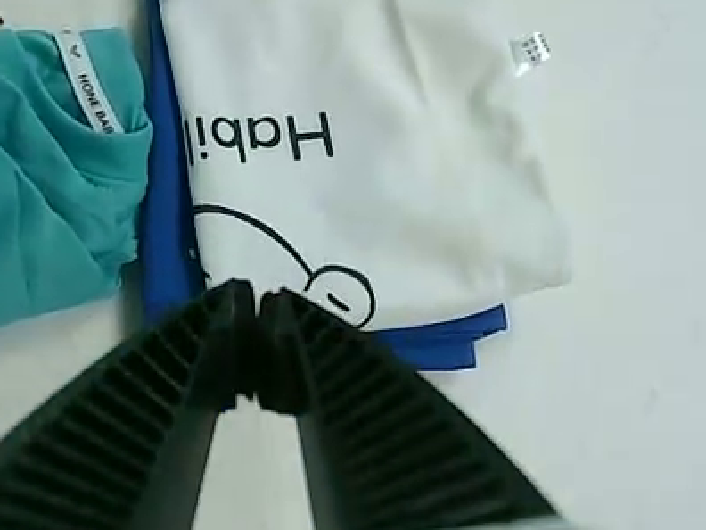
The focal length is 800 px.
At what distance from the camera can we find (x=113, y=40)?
0.31 metres

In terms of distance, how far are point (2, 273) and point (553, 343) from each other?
0.23 meters

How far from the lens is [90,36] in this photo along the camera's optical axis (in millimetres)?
304

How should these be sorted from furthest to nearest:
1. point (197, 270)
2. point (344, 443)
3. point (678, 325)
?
1. point (678, 325)
2. point (197, 270)
3. point (344, 443)

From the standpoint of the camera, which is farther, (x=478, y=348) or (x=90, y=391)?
(x=478, y=348)

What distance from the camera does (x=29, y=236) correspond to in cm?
28.1

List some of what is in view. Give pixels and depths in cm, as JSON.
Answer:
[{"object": "white shirt", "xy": [378, 115], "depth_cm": 31.8}, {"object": "blue shirt", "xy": [166, 257], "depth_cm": 30.0}]

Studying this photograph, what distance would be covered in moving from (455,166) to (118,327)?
0.15 m

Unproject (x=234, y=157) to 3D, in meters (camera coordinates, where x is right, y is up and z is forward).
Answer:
(-0.046, 0.041, 0.304)

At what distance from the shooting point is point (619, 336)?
36.4cm

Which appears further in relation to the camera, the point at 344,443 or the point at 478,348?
the point at 478,348

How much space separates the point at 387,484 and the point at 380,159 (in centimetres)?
23.2

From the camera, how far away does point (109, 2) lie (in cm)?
33.7

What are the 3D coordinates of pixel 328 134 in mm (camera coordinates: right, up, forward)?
(-9, 51, 314)

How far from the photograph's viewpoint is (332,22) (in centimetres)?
31.9

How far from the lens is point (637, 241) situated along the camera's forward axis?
0.38 metres

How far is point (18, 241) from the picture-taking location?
28.0 centimetres

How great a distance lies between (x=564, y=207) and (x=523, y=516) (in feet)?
0.98
